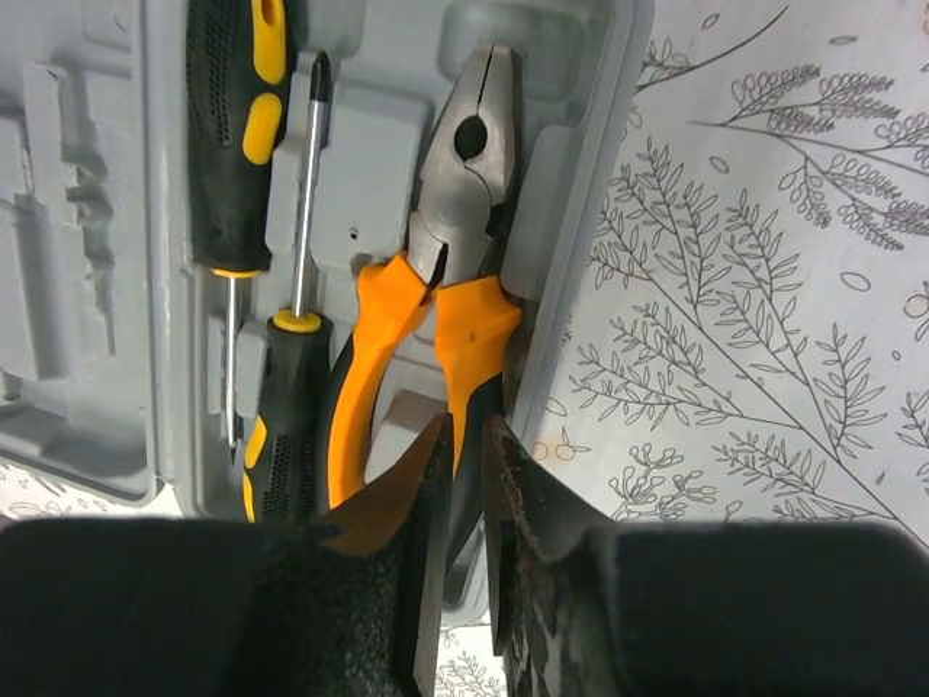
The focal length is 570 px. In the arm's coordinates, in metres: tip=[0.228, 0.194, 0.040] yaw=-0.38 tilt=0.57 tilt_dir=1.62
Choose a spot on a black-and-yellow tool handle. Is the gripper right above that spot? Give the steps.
Black-and-yellow tool handle: pixel (240, 42)
Spot straight below the gripper: (496, 377)
Offset right in the picture ≈ -0.060 m
Offset up in the picture ≈ 0.094 m
Picture right, in the arm's axes = (cos(yaw), sin(yaw)) = (cos(-0.38), sin(-0.38)) = (0.929, -0.371)
Picture up, in the arm's axes = (-sin(yaw), cos(yaw)) = (0.371, 0.929)
Move = offset right × picture right + offset up × picture up = -0.060 × (0.929, -0.371) + 0.094 × (0.371, 0.929) = (-0.021, 0.110) m
Target = tip + move = (0.228, 0.194) + (-0.021, 0.110) = (0.207, 0.304) m
Length of the move = √((-0.021)² + 0.110²) = 0.112 m
Lined up (within 0.02 m)? 0.112 ≥ 0.02, so no
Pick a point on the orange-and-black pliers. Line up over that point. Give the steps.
Orange-and-black pliers: pixel (466, 174)
Spot straight below the gripper: (496, 377)
Offset right in the picture ≈ -0.004 m
Offset up in the picture ≈ 0.062 m
Picture right, in the arm's axes = (cos(yaw), sin(yaw)) = (cos(-0.38), sin(-0.38)) = (0.929, -0.371)
Picture up, in the arm's axes = (-sin(yaw), cos(yaw)) = (0.371, 0.929)
Move = offset right × picture right + offset up × picture up = -0.004 × (0.929, -0.371) + 0.062 × (0.371, 0.929) = (0.019, 0.059) m
Target = tip + move = (0.228, 0.194) + (0.019, 0.059) = (0.247, 0.253) m
Length of the move = √(0.019² + 0.059²) = 0.062 m
Lined up to begin with (within 0.02 m)? 0.062 ≥ 0.02, so no
